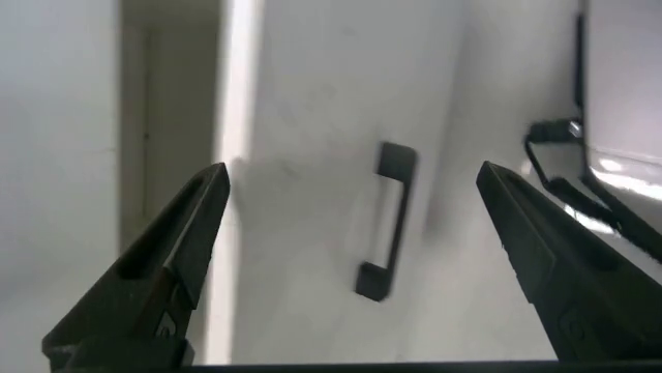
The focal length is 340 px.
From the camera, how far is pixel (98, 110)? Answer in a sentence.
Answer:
From where the picture was taken, pixel (98, 110) is about 17.2 centimeters away.
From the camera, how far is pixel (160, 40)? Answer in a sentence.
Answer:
From where the picture was taken, pixel (160, 40) is about 18.8 centimeters away.
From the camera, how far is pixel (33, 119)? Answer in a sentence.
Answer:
From where the picture was taken, pixel (33, 119) is about 15.3 centimeters away.
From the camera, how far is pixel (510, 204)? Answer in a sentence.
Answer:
From where the picture was taken, pixel (510, 204) is about 10.2 centimeters away.
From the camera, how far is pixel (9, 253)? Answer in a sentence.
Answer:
From where the picture was taken, pixel (9, 253) is about 15.7 centimeters away.
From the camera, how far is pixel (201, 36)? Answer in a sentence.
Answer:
From where the picture was taken, pixel (201, 36) is about 20.5 centimeters away.
